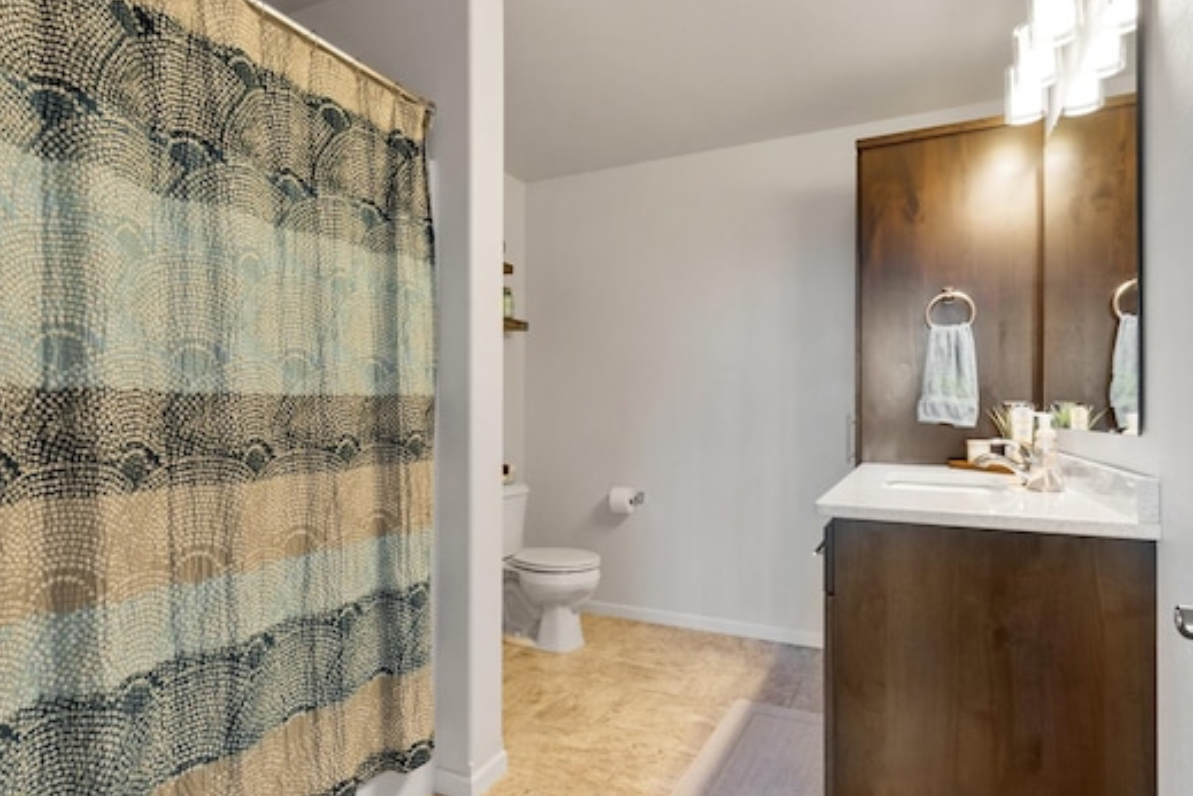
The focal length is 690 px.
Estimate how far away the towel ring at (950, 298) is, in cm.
243.2
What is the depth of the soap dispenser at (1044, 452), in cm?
177.3
